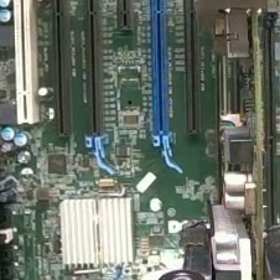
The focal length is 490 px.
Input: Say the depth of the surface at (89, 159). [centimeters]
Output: 31.7
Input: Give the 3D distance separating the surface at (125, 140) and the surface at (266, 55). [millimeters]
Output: 104
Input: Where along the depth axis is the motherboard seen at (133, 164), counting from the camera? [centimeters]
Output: 31.5
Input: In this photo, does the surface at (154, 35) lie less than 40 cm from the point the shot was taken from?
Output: yes
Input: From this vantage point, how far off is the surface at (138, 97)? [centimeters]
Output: 31.0
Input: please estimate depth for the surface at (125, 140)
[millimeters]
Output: 314
